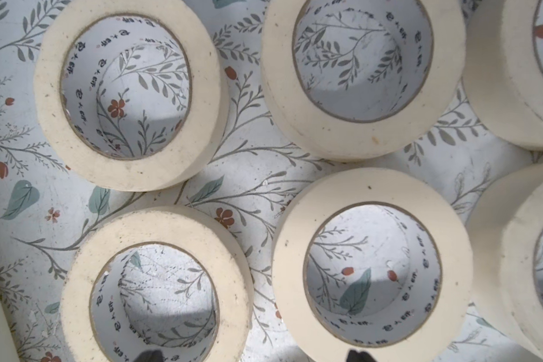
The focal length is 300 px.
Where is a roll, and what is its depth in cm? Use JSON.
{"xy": [362, 36], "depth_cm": 20.7}
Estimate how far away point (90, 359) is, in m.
0.18
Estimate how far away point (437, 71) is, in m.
0.17
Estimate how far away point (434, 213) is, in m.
0.17
